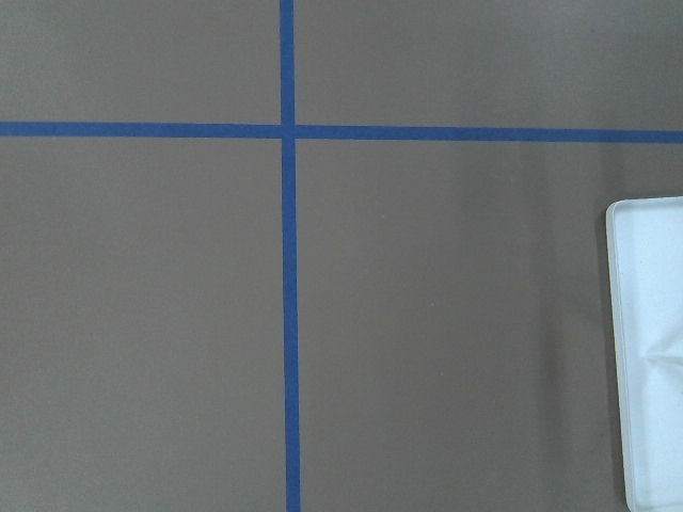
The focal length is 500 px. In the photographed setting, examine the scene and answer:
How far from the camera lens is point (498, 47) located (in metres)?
0.374

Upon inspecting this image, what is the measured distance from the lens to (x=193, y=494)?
1.120ft

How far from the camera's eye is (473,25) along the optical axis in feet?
1.222

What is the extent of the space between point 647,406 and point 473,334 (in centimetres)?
15.0

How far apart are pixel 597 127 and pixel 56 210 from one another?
0.399 metres

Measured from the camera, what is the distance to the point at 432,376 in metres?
0.363

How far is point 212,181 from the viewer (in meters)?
0.348

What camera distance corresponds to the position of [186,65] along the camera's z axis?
1.142ft

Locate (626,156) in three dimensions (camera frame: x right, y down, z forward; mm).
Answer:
(221, -80, 384)

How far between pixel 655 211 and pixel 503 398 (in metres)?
0.188

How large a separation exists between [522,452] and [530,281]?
0.128 metres

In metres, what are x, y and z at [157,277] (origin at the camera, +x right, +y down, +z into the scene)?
(-0.127, 0.013, 0.342)

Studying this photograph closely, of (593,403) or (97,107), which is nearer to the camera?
(97,107)

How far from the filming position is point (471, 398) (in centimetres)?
36.5

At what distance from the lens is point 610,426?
1.236ft

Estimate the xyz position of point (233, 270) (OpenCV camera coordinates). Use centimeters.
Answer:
(-7.6, 0.8, 34.8)

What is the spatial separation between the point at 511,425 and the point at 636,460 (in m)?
0.104

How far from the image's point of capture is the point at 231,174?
350mm

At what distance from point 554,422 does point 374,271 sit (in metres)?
0.178

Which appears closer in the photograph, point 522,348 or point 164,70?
point 164,70

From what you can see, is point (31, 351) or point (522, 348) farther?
point (522, 348)
